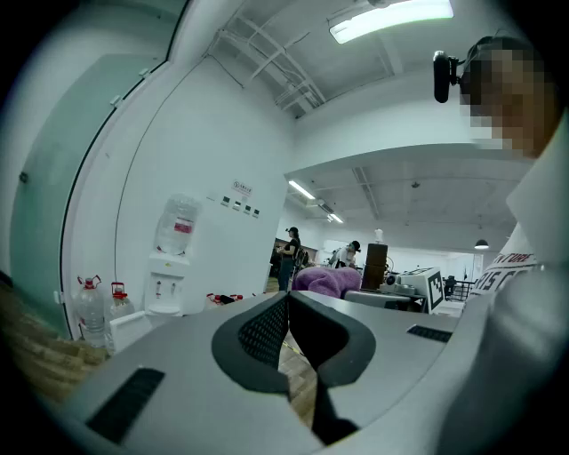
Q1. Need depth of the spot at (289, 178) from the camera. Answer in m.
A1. about 1.921m

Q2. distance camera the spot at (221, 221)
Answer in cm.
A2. about 126.5cm

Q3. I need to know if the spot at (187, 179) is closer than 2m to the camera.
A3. yes

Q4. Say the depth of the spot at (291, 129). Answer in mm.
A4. about 1870mm

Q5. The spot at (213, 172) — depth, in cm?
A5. about 115.1cm

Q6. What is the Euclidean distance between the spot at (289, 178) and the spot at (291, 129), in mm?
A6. about 847mm

